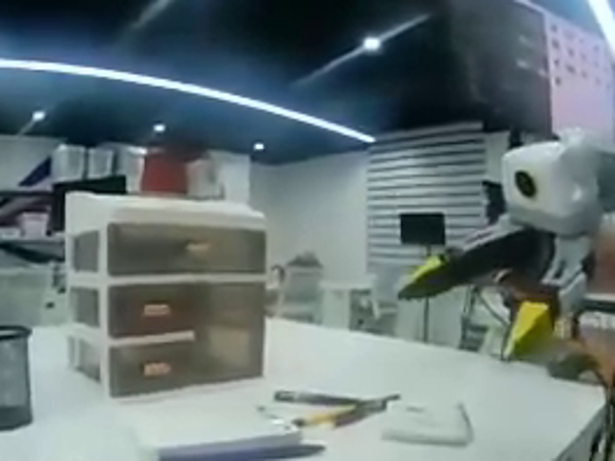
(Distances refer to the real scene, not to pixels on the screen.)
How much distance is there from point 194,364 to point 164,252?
0.469 ft

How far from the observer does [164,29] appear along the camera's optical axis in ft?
11.346

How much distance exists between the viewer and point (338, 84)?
477.4 cm

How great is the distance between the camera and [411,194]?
573.9cm

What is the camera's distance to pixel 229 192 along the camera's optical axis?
21.117 ft

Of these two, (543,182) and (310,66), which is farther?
(310,66)

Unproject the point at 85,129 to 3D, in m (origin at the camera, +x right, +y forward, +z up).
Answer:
(-2.500, 5.298, 1.294)

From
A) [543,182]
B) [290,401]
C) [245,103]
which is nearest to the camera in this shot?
[543,182]

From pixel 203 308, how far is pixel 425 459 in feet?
1.051

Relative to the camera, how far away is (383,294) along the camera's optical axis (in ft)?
16.400

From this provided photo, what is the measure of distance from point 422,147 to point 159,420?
563.1cm

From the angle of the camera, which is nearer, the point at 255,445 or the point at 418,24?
the point at 255,445

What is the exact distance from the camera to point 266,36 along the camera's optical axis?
3.755 metres

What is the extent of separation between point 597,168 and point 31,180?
5.680 m

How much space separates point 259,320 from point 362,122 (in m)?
5.354

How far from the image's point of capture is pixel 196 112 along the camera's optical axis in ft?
17.543

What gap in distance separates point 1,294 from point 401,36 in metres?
3.404

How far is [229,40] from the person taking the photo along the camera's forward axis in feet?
12.320

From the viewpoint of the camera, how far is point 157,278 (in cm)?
53.9

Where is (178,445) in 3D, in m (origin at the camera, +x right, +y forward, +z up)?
(-0.099, 0.350, -0.168)

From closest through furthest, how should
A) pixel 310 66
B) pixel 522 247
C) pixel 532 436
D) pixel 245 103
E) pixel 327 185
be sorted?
pixel 522 247 < pixel 532 436 < pixel 310 66 < pixel 245 103 < pixel 327 185

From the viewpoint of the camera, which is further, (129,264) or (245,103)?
(245,103)

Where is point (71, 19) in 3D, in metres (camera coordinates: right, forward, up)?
(-1.557, 3.054, 1.627)
